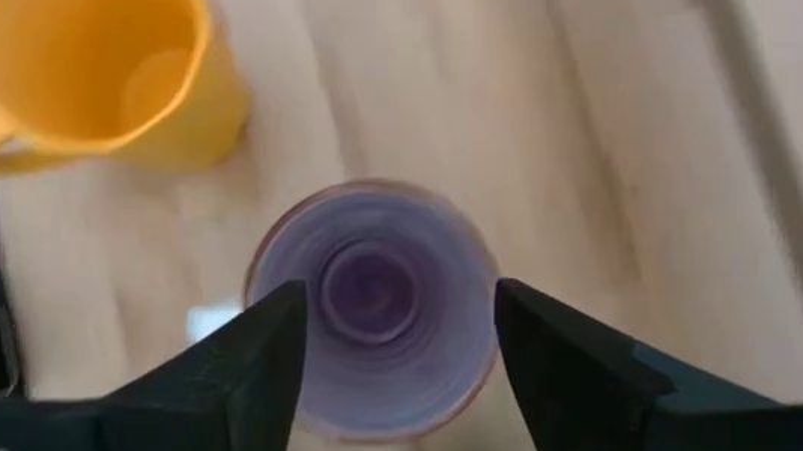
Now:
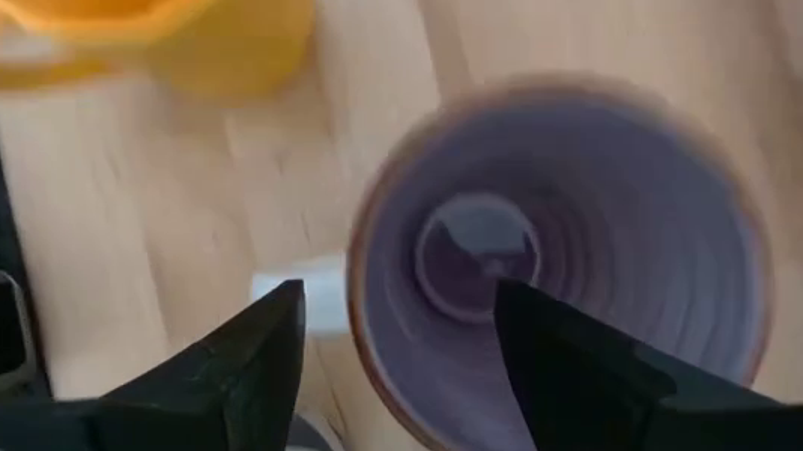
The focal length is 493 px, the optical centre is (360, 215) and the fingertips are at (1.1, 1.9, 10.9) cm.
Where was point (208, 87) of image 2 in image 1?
[164, 165]
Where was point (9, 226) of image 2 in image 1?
out of view
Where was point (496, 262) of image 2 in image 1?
[384, 297]
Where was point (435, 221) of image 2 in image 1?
[336, 264]
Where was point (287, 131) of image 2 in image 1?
[225, 195]
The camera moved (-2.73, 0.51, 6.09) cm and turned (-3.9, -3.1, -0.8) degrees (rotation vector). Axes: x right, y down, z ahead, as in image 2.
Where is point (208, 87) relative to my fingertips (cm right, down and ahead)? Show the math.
Match in image 1: (164, 165)
Lens distortion: small
Without the rotation = (164, 165) rotated by (3.9, 3.1, 0.8) degrees = (194, 130)
Disparity in y = 130 - 87 = 43 px
Pixels from centre = 130 - 215 = -85 px
Depth = (focal length * move down - pixels from centre * move ahead) / disparity = (493 * 0.51 - (-85) * 6.09) / 43 = (251.43 - (-517.65)) / 43 = 769.08 / 43 = 17.9 cm
Right of the camera = (x - centre x) * depth / focal length = (208 - 360) * 17.9 / 493 = -5.5 cm
Down from the camera = (y - centre y) * depth / focal length = (87 - 215) * 17.9 / 493 = -4.6 cm
Offset = (right, down, depth) - fingertips = (-5.5, -4.6, 17.9) - (1.1, 1.9, 10.9) = (-6.6, -6.5, 7.0) cm
If I closed now, would that point be between the fingertips? no
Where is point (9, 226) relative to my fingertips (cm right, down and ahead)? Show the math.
Match in image 1: out of view, so can't triangulate
Estimated depth ~ 21.4 cm
Right of the camera ~ -15.4 cm
Down from the camera ~ 0.5 cm
Offset = (right, down, depth) - fingertips = (-15.4, 0.5, 21.4) - (1.1, 1.9, 10.9) = (-16.5, -1.4, 10.5) cm
If I closed now, would that point be between the fingertips? no
